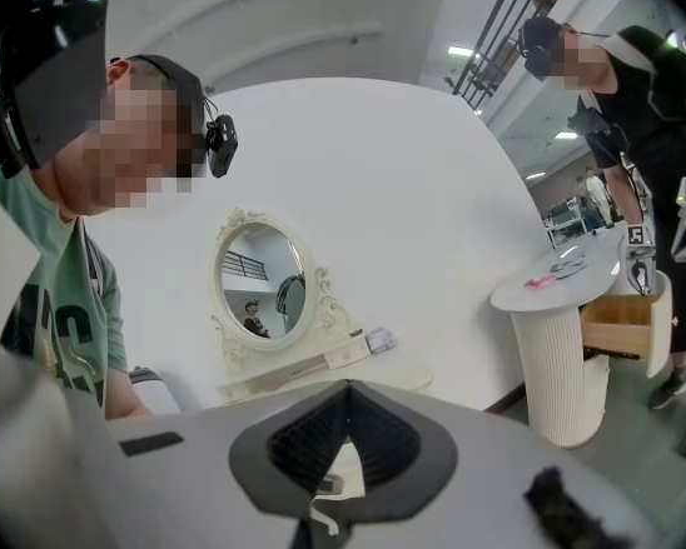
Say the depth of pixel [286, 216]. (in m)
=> 0.878
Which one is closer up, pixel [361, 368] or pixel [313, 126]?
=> pixel [361, 368]
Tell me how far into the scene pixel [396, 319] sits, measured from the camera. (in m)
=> 0.818
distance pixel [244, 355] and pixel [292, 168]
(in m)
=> 0.975
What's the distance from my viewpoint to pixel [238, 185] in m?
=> 0.908
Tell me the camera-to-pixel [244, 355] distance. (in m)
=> 0.808
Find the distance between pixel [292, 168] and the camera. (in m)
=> 0.911
